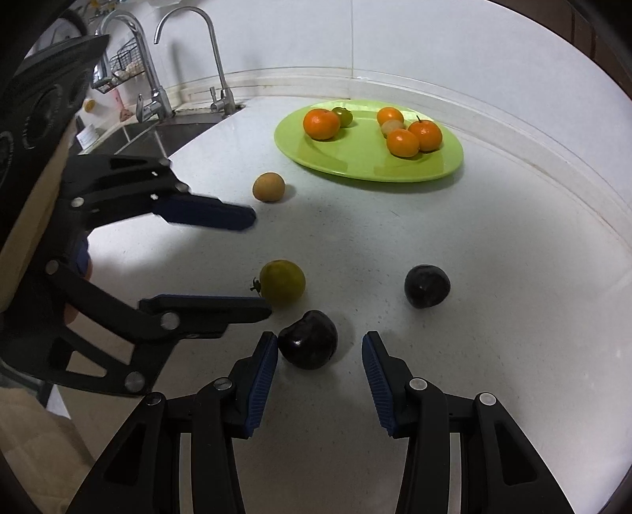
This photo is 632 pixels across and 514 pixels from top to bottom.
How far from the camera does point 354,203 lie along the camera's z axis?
201 millimetres

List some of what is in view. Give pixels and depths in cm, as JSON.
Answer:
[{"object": "white counter", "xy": [495, 317], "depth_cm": 13.3}]

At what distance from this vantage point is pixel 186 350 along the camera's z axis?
0.133 m

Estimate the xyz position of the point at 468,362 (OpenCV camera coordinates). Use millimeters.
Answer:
(93, 63, 118)

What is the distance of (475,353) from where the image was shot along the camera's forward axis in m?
0.120

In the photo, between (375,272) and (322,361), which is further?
(375,272)

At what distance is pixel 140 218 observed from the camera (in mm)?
217

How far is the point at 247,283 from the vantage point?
161 mm

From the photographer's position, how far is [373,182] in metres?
0.217

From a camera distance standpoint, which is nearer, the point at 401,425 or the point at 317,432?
the point at 401,425

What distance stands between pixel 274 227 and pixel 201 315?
11.1cm

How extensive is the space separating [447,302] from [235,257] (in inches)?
5.99

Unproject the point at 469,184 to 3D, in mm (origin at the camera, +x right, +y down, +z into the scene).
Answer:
(164, -80, 217)

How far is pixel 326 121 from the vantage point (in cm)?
23.9

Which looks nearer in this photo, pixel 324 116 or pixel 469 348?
pixel 469 348

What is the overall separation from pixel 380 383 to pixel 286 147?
0.227 metres

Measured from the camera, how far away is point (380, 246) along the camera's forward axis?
0.566 ft

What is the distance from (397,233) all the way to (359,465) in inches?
6.21
